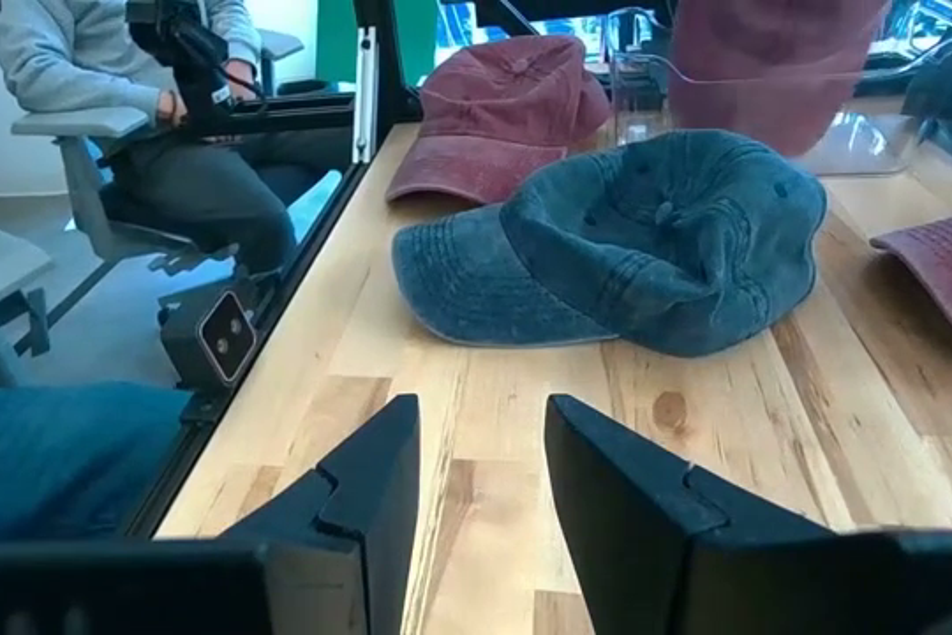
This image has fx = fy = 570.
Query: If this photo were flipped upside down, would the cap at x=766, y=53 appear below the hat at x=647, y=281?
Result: Yes
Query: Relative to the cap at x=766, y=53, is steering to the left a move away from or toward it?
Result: Away from
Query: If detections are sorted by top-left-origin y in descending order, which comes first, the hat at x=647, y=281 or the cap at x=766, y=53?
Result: The hat
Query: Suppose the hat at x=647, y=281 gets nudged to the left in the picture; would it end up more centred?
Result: Yes
